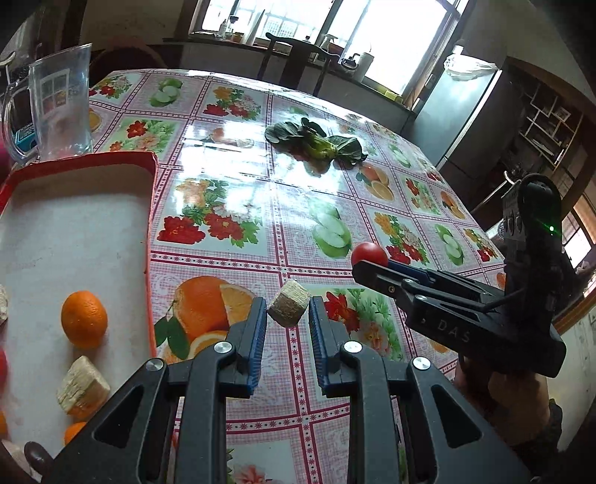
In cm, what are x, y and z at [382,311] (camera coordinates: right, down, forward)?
(9.3, 6.5, 20.3)

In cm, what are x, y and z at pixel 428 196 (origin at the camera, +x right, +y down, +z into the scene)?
(30.3, -10.2, 41.5)

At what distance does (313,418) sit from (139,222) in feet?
0.677

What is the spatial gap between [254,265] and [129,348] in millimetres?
118

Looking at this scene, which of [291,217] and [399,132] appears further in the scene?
[399,132]

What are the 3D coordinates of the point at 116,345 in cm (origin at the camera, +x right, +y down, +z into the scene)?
(-11.1, 6.6, 10.8)

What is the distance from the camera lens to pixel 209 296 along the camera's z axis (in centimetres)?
15.7

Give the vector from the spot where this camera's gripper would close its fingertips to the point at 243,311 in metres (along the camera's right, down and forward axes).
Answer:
(-0.031, 0.014, 0.029)

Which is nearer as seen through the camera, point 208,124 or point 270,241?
point 270,241

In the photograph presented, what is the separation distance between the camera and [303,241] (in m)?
0.226

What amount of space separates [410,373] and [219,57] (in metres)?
1.615

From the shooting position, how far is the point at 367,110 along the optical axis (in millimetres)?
1419

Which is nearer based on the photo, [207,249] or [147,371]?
[147,371]

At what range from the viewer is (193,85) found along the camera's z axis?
313 millimetres

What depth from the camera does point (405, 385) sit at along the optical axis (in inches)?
2.43

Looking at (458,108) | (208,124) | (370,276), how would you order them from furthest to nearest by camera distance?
(458,108) → (208,124) → (370,276)

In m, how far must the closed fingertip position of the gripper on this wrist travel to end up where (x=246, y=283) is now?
0.054

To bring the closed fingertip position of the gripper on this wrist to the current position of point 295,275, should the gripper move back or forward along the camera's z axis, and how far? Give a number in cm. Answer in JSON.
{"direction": "forward", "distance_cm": 6.6}

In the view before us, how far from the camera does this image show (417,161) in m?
0.482

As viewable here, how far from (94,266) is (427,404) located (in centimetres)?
21.1

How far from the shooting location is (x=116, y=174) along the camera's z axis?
179mm

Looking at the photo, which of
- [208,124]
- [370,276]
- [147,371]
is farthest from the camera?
[208,124]

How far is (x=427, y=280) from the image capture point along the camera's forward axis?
0.163 m

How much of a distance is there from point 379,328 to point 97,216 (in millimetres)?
278

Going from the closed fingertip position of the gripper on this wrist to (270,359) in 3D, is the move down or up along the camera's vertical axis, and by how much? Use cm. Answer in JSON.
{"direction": "down", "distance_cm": 4.4}

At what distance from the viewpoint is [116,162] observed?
0.580 feet

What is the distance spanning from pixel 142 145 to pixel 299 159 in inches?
8.80
